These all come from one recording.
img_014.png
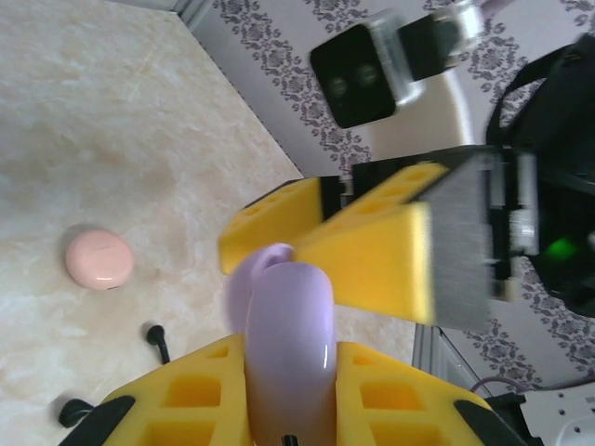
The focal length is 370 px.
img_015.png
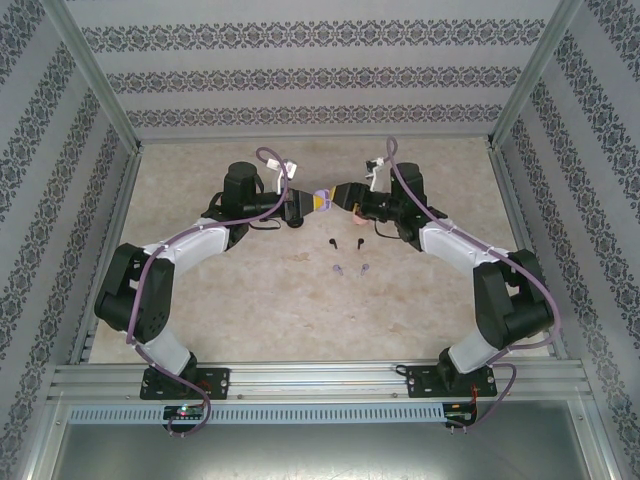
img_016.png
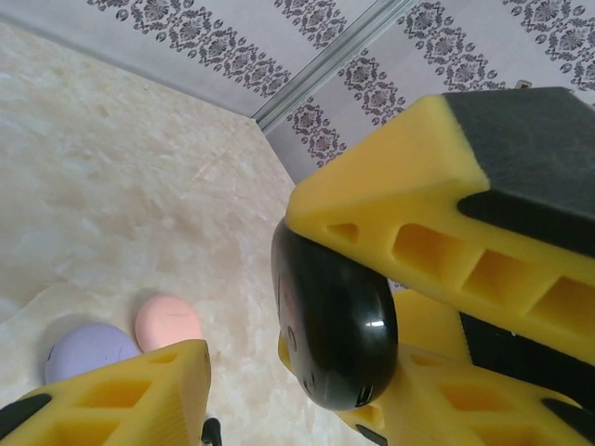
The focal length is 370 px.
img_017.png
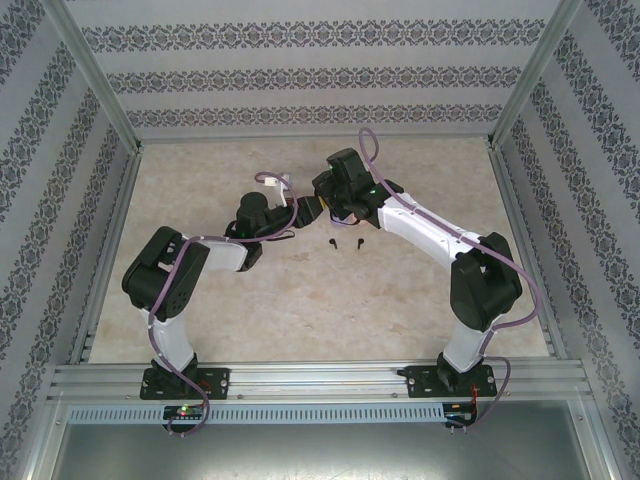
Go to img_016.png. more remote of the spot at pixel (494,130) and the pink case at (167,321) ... The pink case at (167,321).
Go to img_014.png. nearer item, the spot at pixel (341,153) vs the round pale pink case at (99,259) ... The round pale pink case at (99,259).
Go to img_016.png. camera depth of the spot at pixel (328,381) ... 73 mm.
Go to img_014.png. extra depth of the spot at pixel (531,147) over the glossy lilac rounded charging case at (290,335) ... 111 mm.
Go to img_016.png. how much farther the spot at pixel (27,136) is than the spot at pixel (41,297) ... 57 mm.
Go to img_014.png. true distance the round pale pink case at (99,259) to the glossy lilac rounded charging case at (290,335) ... 250 mm.
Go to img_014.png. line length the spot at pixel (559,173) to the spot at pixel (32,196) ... 351 mm.
